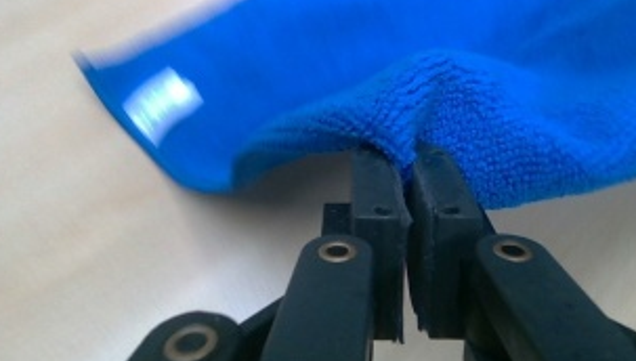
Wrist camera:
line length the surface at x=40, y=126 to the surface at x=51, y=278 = 7.7 cm
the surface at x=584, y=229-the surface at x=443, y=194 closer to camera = The surface at x=443, y=194
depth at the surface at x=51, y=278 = 19.8 cm
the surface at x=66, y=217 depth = 20.9 cm
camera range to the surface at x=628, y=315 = 18.6 cm
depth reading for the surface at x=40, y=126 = 22.9 cm
